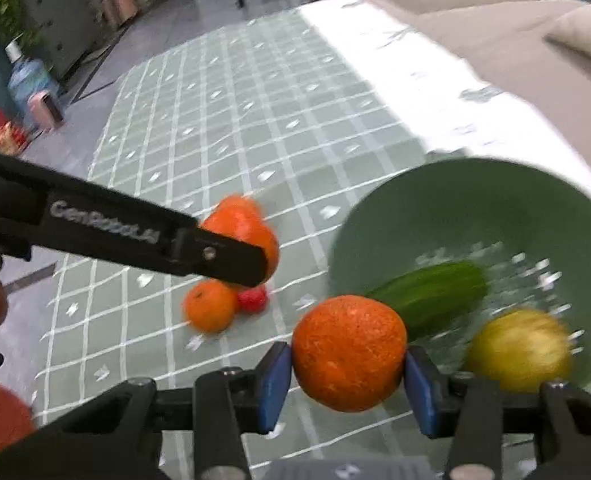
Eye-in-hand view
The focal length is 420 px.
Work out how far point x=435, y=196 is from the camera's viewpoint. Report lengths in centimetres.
around 30.7cm
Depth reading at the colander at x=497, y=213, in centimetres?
around 30.3cm
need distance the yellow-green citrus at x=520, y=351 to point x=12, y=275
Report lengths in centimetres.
around 152.4cm
